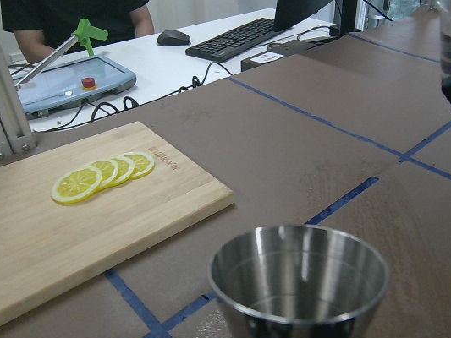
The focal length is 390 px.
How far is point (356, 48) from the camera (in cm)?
93.4
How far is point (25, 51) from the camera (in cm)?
140.8
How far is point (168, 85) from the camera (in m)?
1.012
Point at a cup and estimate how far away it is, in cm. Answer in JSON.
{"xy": [299, 289], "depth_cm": 14.1}
